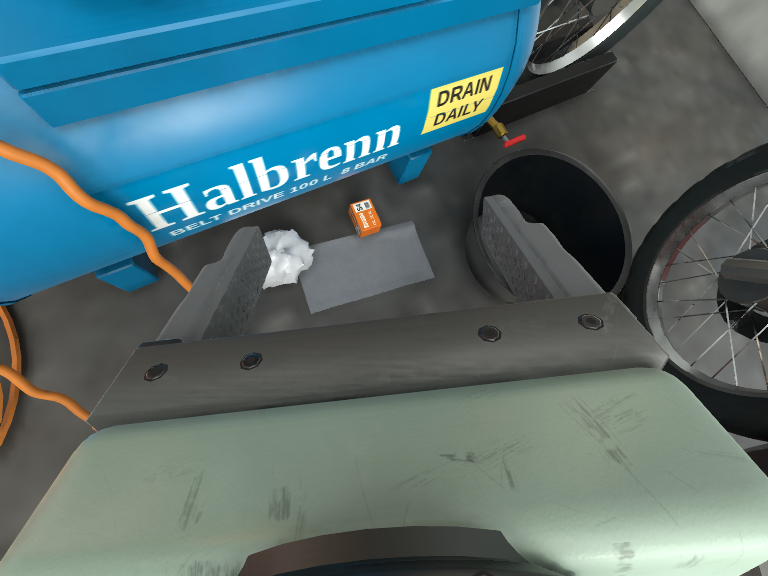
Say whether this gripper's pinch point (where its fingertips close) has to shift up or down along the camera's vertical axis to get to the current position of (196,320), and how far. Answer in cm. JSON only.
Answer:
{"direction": "down", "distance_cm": 3.7}

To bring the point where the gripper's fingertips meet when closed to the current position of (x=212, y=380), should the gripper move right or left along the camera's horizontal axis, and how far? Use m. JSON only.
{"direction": "left", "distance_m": 0.030}

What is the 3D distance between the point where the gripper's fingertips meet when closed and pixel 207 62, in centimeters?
30.8

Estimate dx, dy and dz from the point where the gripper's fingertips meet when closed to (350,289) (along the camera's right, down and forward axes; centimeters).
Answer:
(-7.0, 3.0, 61.5)

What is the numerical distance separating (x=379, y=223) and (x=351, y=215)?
7.1cm

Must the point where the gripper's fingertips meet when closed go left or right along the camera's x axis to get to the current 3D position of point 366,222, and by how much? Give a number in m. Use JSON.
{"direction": "left", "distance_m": 0.034}

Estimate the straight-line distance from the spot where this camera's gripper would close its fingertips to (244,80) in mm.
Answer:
335

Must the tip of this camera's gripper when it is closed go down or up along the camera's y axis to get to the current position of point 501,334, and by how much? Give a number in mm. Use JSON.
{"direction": "down", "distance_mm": 36}

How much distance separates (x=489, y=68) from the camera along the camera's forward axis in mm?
533

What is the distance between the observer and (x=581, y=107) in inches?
41.83

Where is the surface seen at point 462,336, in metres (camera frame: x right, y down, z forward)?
(0.016, 0.010, 0.072)

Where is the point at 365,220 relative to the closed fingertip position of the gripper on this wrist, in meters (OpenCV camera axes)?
(-0.037, -0.125, 0.618)

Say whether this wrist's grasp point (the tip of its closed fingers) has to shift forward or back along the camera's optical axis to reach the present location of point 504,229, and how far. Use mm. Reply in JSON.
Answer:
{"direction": "back", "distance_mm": 30}

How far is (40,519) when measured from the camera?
5.2 centimetres

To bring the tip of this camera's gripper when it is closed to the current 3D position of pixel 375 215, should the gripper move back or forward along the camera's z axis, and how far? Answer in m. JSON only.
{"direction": "forward", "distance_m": 0.626}

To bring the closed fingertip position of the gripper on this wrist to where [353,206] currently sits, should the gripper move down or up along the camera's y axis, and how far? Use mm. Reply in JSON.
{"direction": "up", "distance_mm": 157}

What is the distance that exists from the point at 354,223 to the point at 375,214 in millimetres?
54

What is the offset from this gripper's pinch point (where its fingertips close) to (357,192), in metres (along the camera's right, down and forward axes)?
(-0.059, -0.204, 0.676)

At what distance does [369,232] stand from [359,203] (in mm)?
69

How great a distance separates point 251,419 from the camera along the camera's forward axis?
6.2 cm
